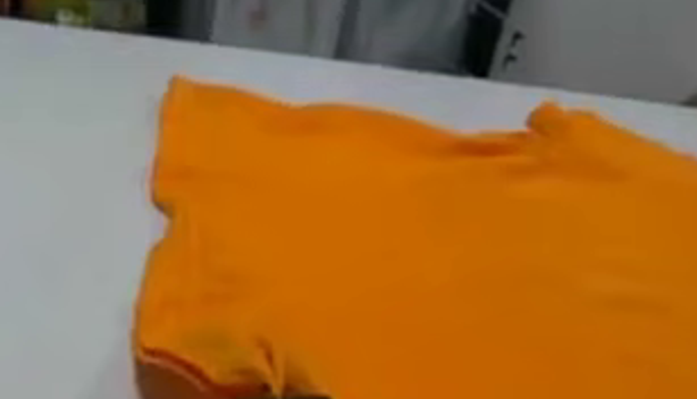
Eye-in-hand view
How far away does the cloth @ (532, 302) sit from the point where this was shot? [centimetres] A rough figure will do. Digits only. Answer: 42
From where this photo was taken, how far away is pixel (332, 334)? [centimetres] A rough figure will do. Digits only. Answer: 36
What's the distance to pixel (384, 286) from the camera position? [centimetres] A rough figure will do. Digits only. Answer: 41
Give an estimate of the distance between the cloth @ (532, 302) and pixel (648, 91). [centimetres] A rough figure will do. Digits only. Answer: 221
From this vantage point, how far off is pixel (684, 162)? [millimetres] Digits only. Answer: 686
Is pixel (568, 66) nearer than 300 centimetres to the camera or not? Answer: Yes
